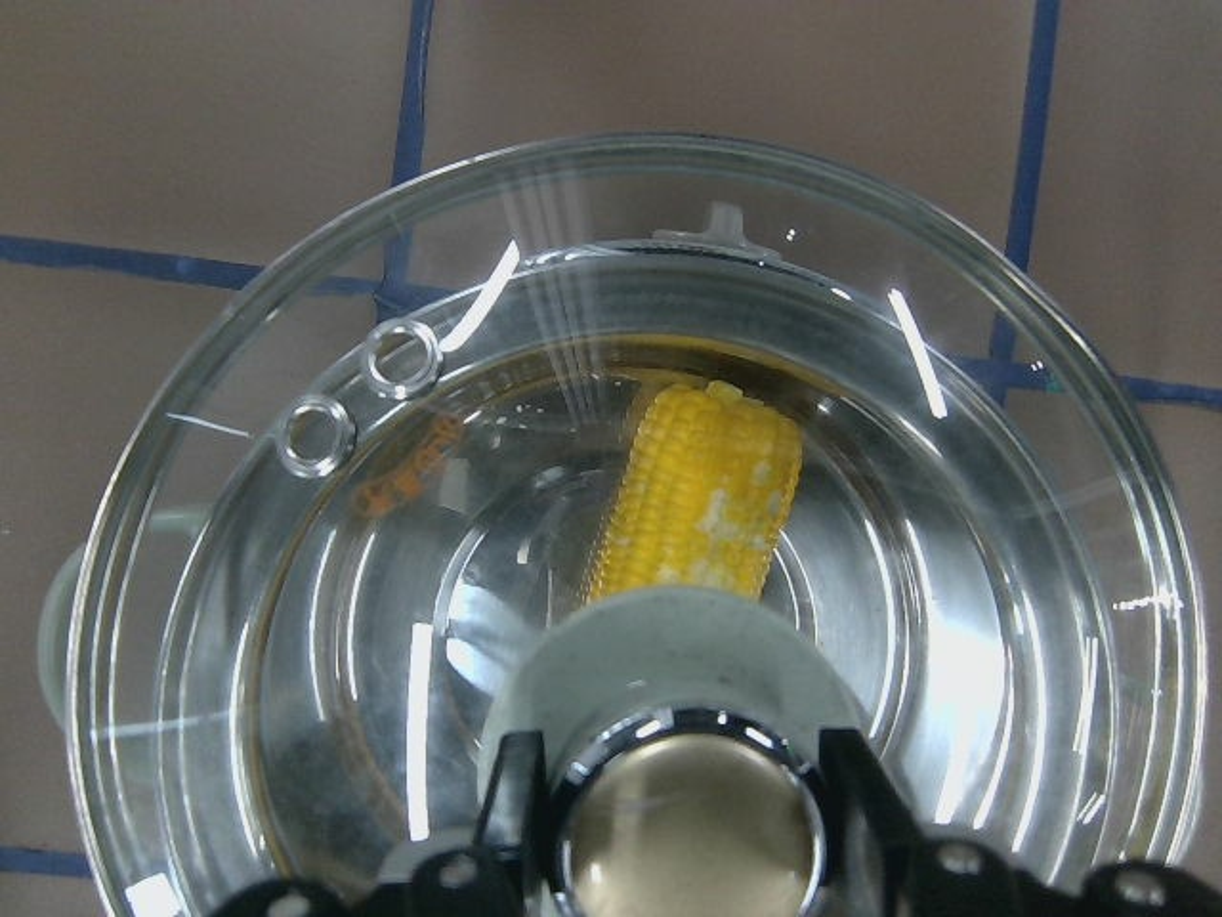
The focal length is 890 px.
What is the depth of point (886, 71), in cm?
34.0
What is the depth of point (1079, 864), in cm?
20.2
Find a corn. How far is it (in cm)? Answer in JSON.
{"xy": [699, 509], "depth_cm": 25.3}
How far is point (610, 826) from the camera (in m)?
0.12
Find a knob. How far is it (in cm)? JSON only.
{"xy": [669, 810], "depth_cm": 12.6}
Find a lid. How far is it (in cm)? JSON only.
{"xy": [993, 478], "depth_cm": 20.9}
